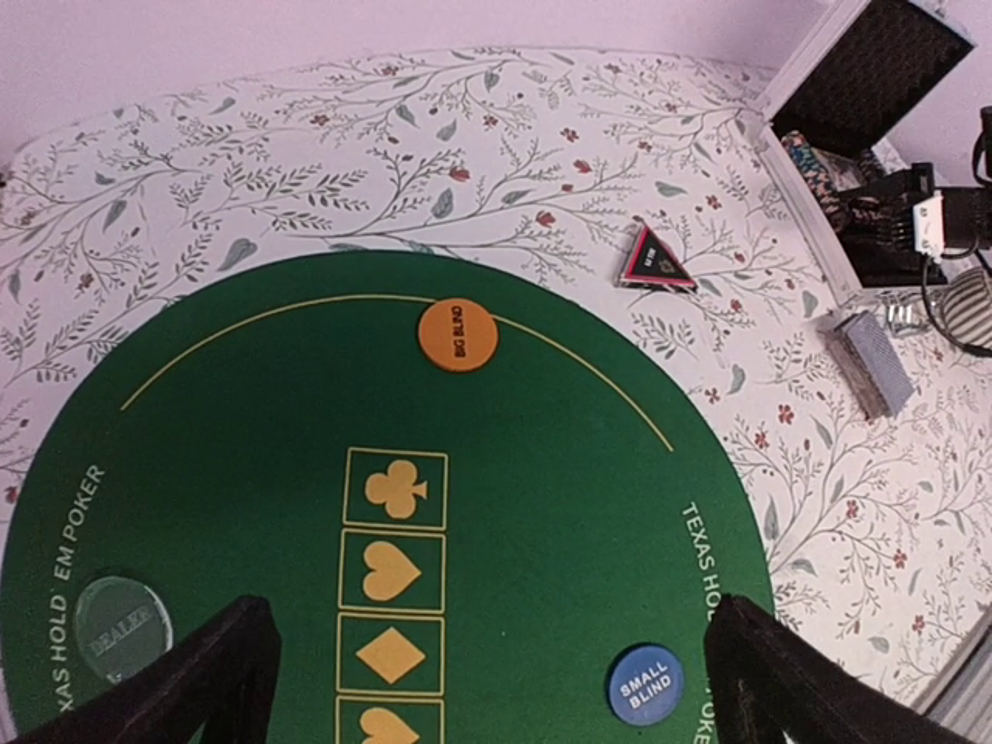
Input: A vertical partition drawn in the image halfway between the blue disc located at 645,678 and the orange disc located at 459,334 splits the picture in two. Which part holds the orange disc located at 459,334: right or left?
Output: left
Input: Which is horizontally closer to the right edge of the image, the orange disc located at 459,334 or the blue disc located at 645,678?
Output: the blue disc
